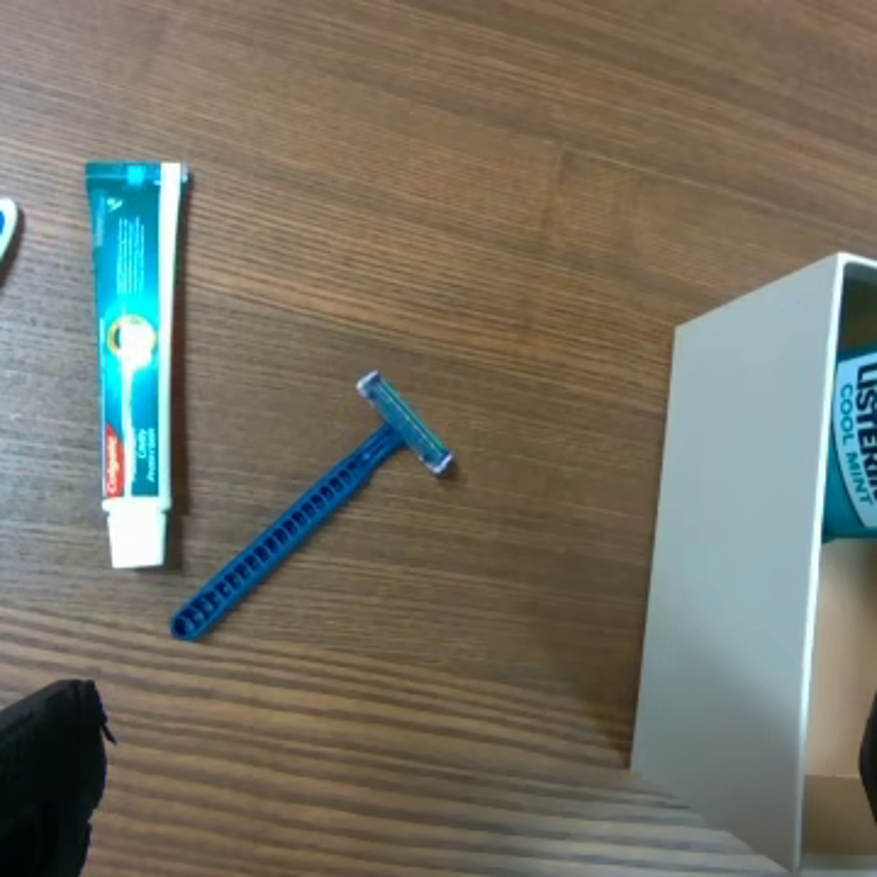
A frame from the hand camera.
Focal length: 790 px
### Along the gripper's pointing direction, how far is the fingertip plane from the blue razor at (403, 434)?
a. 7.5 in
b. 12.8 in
a.

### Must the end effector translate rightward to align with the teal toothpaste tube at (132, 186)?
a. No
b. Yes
a.

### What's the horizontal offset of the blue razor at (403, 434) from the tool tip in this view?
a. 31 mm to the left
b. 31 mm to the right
a.

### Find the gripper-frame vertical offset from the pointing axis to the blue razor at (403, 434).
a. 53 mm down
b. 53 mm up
a.

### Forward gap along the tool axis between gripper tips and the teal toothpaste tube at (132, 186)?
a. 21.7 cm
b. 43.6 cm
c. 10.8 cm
a.

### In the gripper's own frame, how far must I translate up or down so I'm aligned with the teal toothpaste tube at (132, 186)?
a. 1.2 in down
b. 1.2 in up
b.

